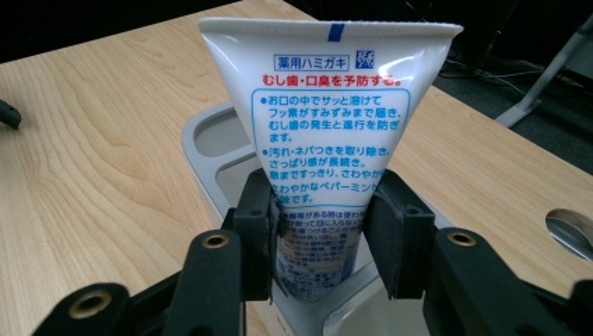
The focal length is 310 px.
With pixel (262,254) set to zero depth, pixel (168,44) sits at 343 mm.
Of pixel (23,318) and pixel (341,109), the one farther from the camera is pixel (23,318).
The 3D distance between pixel (341,109) and pixel (168,44) comes to 419 mm.
From the viewpoint of this photo, pixel (361,34) is 70 mm away.
Ranking pixel (561,130) and pixel (358,198) by depth, the farther comes out as pixel (561,130).
The segment joining pixel (561,130) and pixel (361,34) has a length of 1831 mm.
